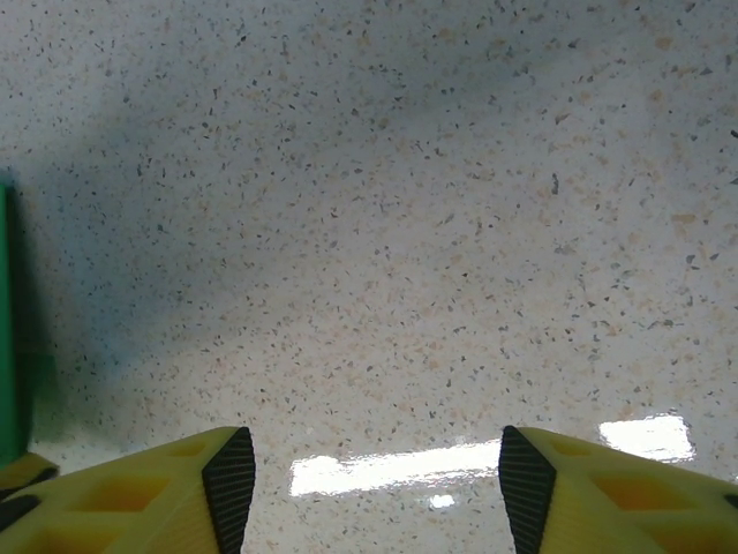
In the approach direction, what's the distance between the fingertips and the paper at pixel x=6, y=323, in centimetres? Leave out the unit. 16.0
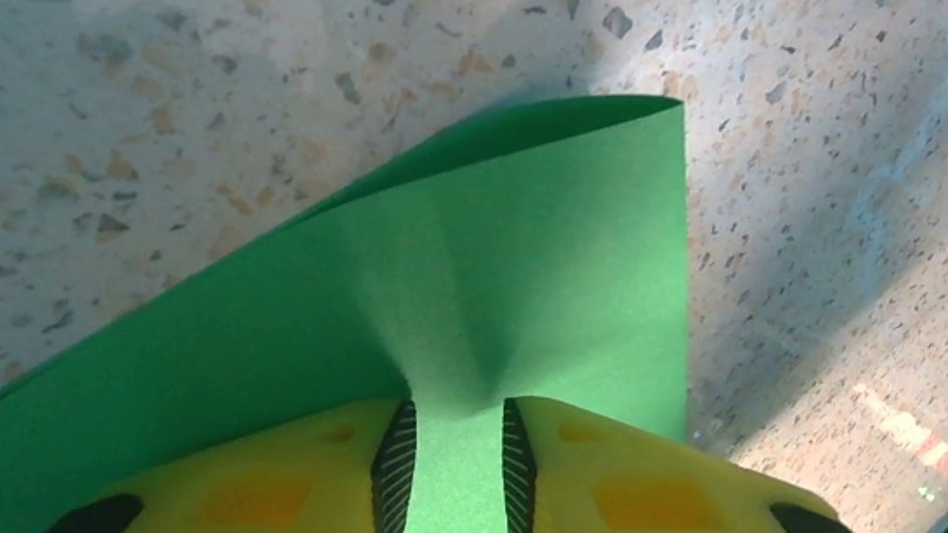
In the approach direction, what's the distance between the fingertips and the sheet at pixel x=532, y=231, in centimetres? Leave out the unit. 0.6
